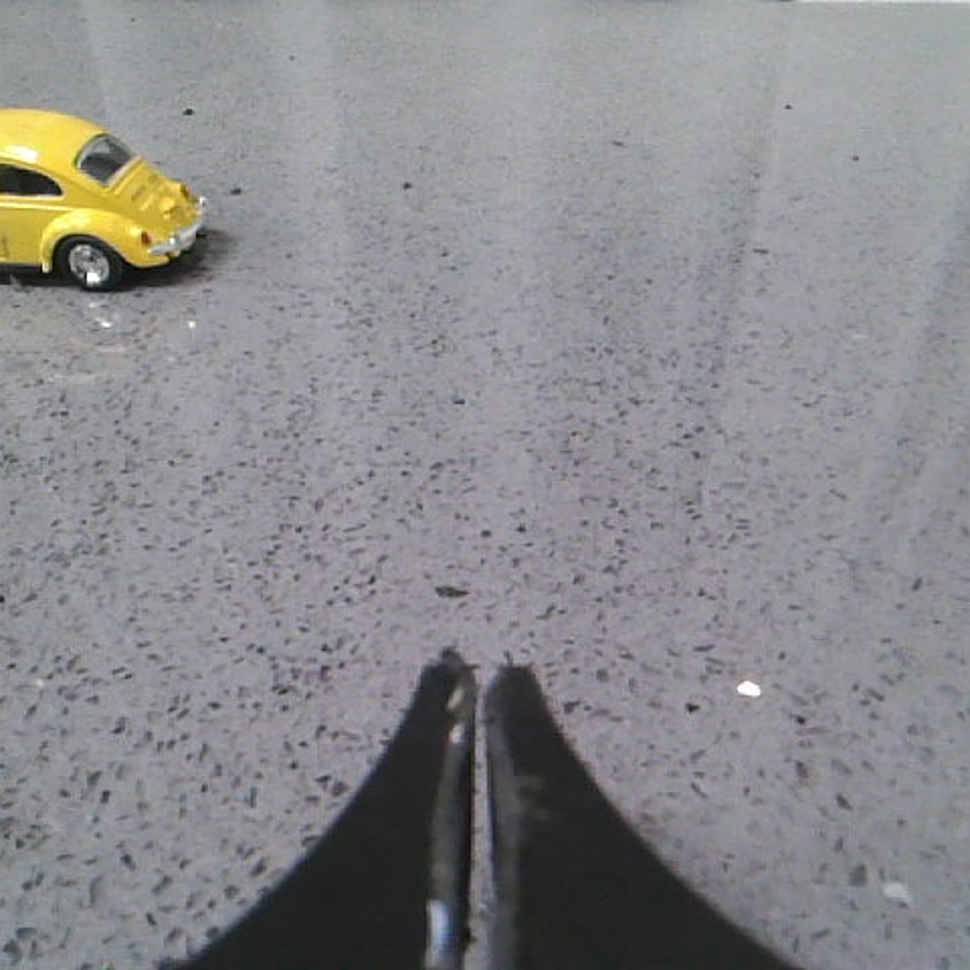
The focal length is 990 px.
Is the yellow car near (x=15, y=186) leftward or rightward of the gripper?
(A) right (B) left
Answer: (B)
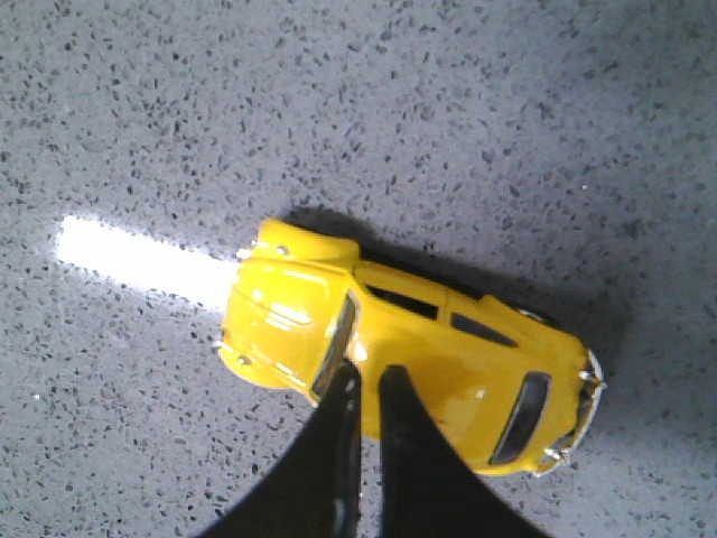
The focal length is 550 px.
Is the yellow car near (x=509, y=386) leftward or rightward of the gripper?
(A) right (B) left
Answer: (A)
